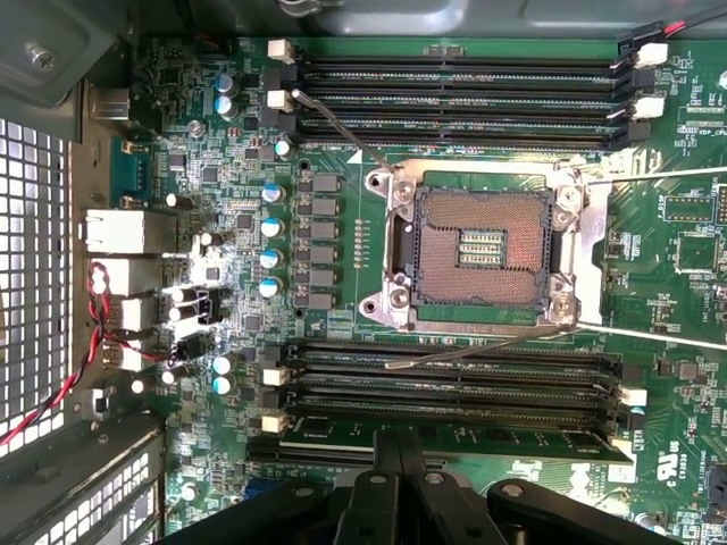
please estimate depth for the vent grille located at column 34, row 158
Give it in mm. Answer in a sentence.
Judging by eye, the vent grille located at column 34, row 158 is 155 mm from the camera.

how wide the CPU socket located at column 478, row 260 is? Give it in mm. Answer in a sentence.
To fit around the CPU socket located at column 478, row 260, the fingers should spread 86 mm.

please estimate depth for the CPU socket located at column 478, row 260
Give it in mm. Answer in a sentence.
The distance from the camera to the CPU socket located at column 478, row 260 is 195 mm.

